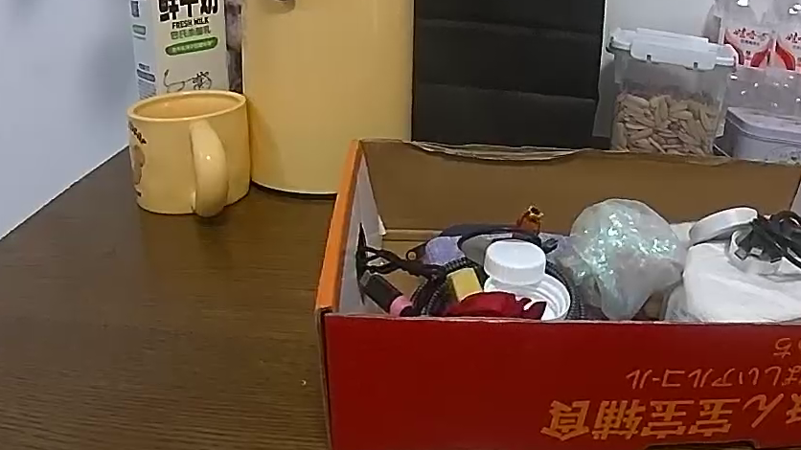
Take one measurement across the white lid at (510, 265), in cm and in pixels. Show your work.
Physical size ≈ 2.8 cm
Edges: (485, 265), (544, 265)
Size in the image = 544 - 485 = 59 px
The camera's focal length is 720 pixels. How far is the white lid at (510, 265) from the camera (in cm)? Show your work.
Depth = focal length * physical size / size in the image = 720 * 2.8 / 59 = 34.2 cm
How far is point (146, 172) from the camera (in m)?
0.506
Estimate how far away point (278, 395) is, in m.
0.330
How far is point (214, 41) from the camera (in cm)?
60.1
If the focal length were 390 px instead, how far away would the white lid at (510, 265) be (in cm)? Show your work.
Depth = focal length * physical size / size in the image = 390 * 2.8 / 59 = 18.5 cm
